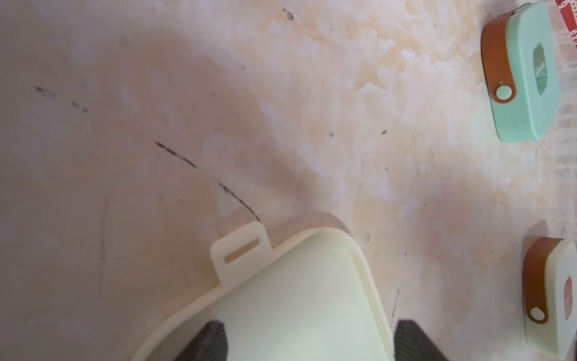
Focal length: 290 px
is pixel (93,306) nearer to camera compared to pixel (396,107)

yes

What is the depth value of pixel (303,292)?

It's roughly 12.2 cm from the lens.

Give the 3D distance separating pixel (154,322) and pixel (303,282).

It's about 5.6 cm.

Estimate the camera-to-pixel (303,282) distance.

Close to 12.3 cm.

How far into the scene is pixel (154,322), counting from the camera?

I'd say 9.2 cm.

